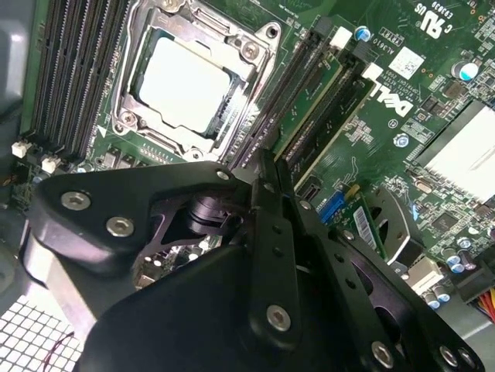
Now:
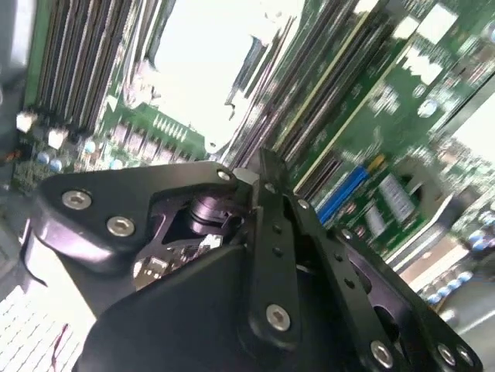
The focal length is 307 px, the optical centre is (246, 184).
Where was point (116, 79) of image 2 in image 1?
[104, 110]
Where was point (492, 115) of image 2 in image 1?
[462, 149]
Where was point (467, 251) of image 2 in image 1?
[444, 274]
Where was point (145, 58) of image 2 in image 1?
[131, 92]
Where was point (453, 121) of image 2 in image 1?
[426, 153]
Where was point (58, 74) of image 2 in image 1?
[50, 105]
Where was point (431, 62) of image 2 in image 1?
[401, 99]
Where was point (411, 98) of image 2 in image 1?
[386, 129]
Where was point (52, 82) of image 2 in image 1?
[45, 112]
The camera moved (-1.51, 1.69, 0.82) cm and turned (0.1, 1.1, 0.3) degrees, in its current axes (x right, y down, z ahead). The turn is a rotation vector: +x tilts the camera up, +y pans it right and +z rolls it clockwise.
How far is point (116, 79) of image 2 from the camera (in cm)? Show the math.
Same point in image 1: (104, 110)
Lens distortion: small
Corrected for the turn = (104, 110) rotated by (-0.1, -1.1, -0.3) degrees = (96, 111)
Shift in y = 111 − 79 = 32 px
Pixels from centre = 111 − 184 = -73 px
Depth = (focal length × move down − pixels from centre × move ahead) ÷ shift = (307 × 1.69 − (-73) × 0.82) ÷ 32 = (518.83 − (-59.86)) ÷ 32 = 578.69 ÷ 32 = 18.1 cm
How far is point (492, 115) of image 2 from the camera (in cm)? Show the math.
Same point in image 1: (462, 149)
Lens distortion: small
Corrected for the turn = (462, 149) rotated by (-0.1, -1.1, -0.3) degrees = (453, 149)
Shift in x = 453 − 492 = -39 px
Pixels from centre = 453 − 246 = 207 px
Depth = (focal length × move right − pixels from centre × move ahead) ÷ shift = (307 × (-1.51) − 207 × 0.82) ÷ (-39) = (-463.57 − 169.74) ÷ (-39) = -633.31 ÷ (-39) = 16.2 cm
